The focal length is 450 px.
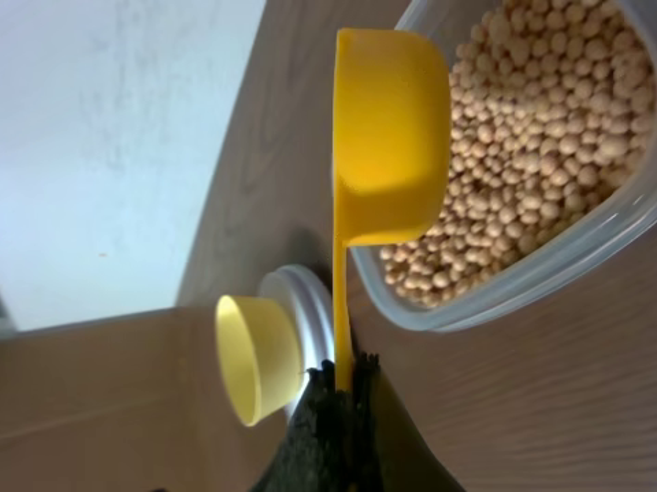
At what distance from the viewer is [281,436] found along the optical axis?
574 millimetres

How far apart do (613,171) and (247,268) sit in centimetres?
52.3

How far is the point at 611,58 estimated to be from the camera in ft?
0.478

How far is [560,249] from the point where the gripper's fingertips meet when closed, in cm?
8.6

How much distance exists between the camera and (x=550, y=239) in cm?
15.2

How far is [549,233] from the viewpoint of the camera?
0.155m

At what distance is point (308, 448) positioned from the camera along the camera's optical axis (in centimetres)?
6.8

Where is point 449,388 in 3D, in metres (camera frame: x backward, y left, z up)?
(-0.287, -0.079, -0.093)

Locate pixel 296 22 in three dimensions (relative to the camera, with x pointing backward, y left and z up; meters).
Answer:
(-0.418, 0.030, 0.212)

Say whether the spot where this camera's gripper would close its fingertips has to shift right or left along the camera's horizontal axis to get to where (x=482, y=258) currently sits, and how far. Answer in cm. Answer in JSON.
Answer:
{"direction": "right", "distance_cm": 6.1}

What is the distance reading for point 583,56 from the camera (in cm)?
15.1

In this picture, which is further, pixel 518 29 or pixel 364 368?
pixel 518 29

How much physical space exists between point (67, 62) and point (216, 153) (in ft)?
0.783

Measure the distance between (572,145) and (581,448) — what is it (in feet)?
0.490

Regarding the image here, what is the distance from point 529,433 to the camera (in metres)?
0.237

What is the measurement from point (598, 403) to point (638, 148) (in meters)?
0.124

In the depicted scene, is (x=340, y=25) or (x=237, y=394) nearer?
(x=340, y=25)

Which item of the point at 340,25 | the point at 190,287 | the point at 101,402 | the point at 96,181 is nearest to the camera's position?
the point at 340,25

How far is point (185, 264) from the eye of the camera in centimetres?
98.3

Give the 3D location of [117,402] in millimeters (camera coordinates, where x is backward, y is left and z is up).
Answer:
(-1043, 494, -367)

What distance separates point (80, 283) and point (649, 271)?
99.4 centimetres

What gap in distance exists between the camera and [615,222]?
0.391ft

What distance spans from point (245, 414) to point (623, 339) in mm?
332

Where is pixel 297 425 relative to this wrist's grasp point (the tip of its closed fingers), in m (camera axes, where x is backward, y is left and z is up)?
(0.020, 0.006, 0.004)

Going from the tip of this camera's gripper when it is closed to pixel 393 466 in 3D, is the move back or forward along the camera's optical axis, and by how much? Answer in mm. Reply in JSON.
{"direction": "back", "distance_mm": 36}

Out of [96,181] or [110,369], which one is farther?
[110,369]

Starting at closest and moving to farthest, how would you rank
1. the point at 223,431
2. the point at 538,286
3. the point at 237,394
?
1. the point at 538,286
2. the point at 237,394
3. the point at 223,431
